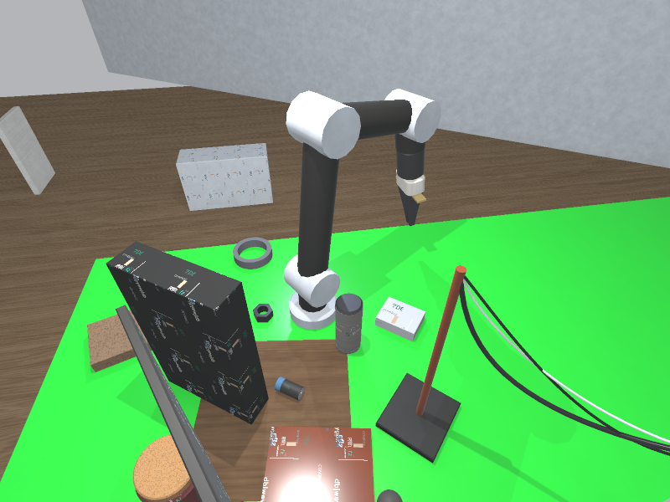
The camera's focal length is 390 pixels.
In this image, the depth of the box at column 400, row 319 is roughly 84.3 cm.
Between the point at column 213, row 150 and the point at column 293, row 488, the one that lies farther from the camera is the point at column 213, row 150.
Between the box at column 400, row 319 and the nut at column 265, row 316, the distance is 29.6 cm.
